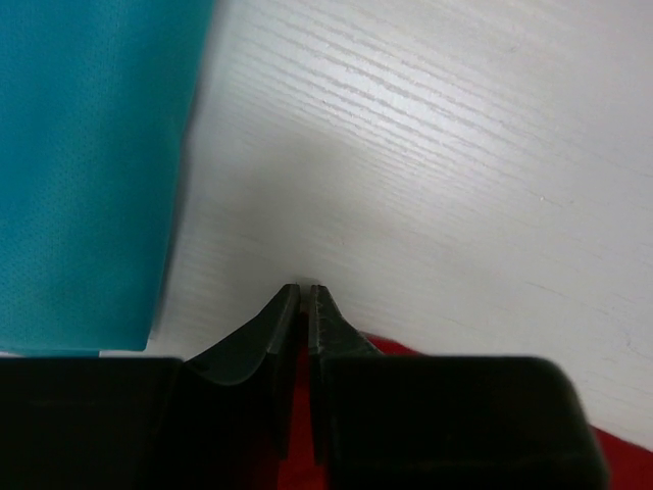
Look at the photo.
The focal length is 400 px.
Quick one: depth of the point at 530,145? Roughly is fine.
The distance from the camera to the point at 530,145 comes out to 0.14 m.
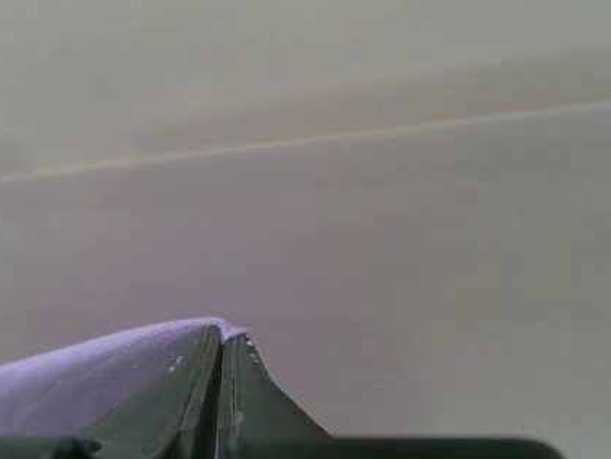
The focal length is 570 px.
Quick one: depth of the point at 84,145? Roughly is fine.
The distance from the camera to the point at 84,145 comes out to 0.53 m.
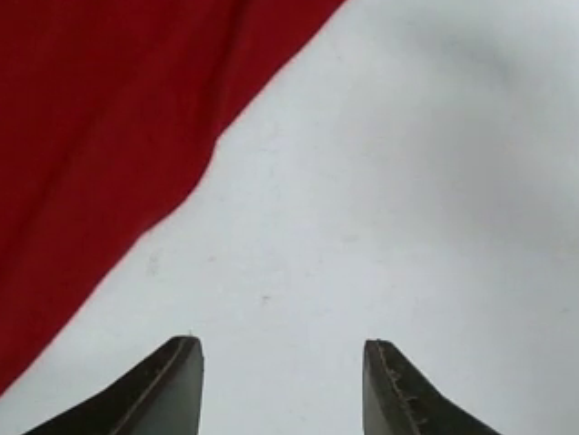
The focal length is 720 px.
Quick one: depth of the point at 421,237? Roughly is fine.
The distance from the camera to the point at 421,237 comes out to 0.36 m.
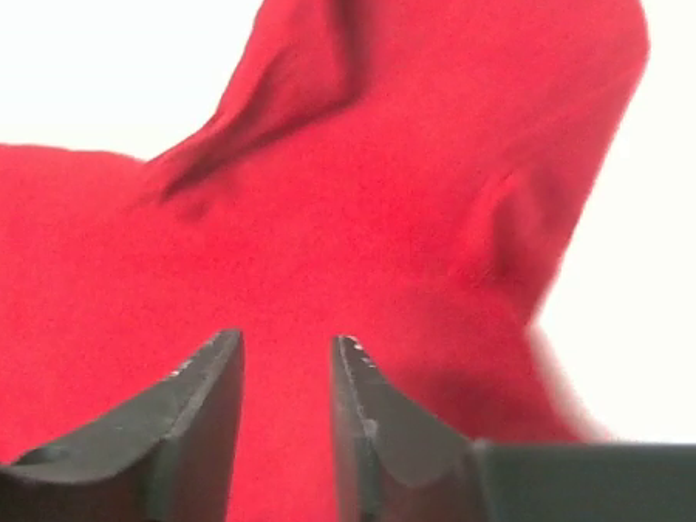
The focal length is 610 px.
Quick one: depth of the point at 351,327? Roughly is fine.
The distance from the camera to the point at 351,327 comes out to 0.24 m.
